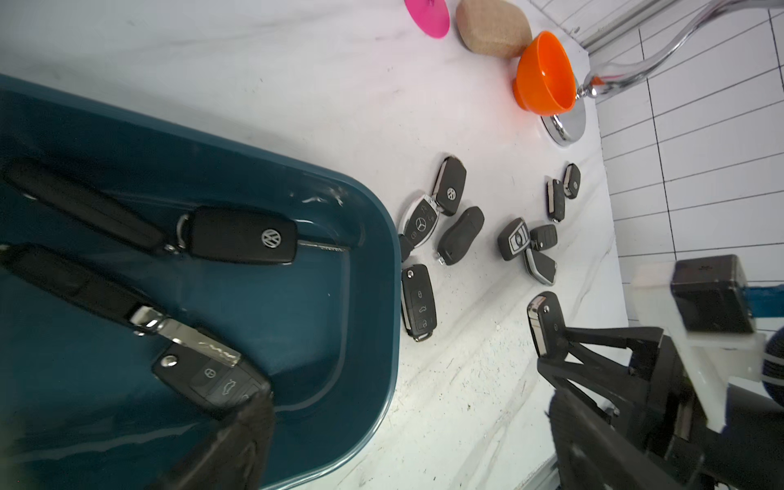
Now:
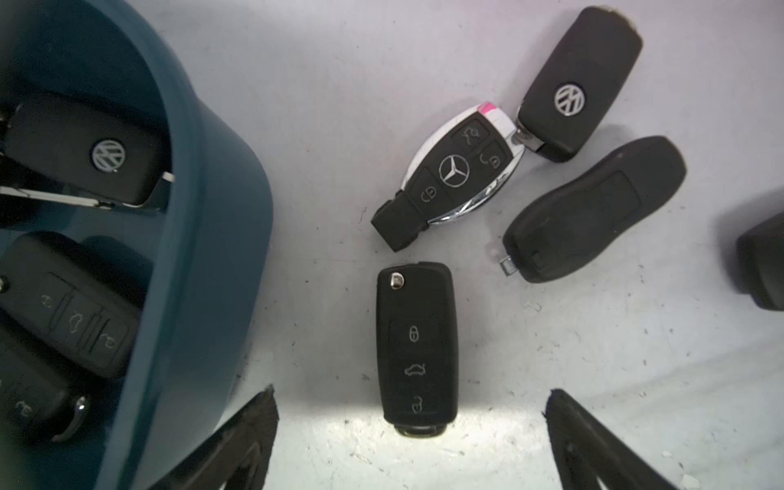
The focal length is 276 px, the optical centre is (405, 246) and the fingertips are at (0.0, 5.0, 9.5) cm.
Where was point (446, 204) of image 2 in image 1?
[419, 238]
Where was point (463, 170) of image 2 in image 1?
[423, 223]
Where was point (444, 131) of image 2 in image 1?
[414, 207]
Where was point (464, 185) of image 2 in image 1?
[424, 230]
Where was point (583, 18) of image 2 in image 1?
[448, 161]
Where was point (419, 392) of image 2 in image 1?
[425, 318]
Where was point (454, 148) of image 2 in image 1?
[419, 214]
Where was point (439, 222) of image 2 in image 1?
[417, 246]
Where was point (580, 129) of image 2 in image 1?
[455, 204]
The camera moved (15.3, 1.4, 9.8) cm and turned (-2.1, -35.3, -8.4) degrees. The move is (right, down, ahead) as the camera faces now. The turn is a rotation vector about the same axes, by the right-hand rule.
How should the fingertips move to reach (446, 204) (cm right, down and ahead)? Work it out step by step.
Match in image 1: (419, 238)
Lens distortion: small
Corrected for the turn = (419, 238) rotated by (2.1, 35.3, 8.4) degrees = (624, 242)
Disparity in x = 624 - 446 = 178 px
Pixels from centre = 624 - 405 = 219 px
Depth = (focal length × move right - pixels from centre × move ahead) / disparity = (276 × 15.3 - 219 × 9.8) / 178 = (4222.8 - 2146.2) / 178 = 2076.6 / 178 = 11.7 cm
Right of the camera ≈ 1.7 cm
Down from the camera ≈ -1.6 cm
Offset = (right, down, depth) - fingertips = (1.7, -1.6, 11.7) - (0.0, 5.0, 9.5) = (1.7, -6.6, 2.2) cm
If I closed now, would that point be between the fingertips? no
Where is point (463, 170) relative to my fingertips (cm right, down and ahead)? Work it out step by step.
Match in image 1: (423, 223)
Lens distortion: small
Corrected for the turn = (423, 223) rotated by (2.1, 35.3, 8.4) degrees = (634, 223)
Disparity in x = 634 - 463 = 171 px
Pixels from centre = 634 - 405 = 229 px
Depth = (focal length × move right - pixels from centre × move ahead) / disparity = (276 × 15.3 - 229 × 9.8) / 171 = (4222.8 - 2244.2) / 171 = 1978.6 / 171 = 11.6 cm
Right of the camera ≈ 2.5 cm
Down from the camera ≈ -3.0 cm
Offset = (right, down, depth) - fingertips = (2.5, -3.0, 11.6) - (0.0, 5.0, 9.5) = (2.5, -8.0, 2.1) cm
If I closed now, would that point be between the fingertips? no
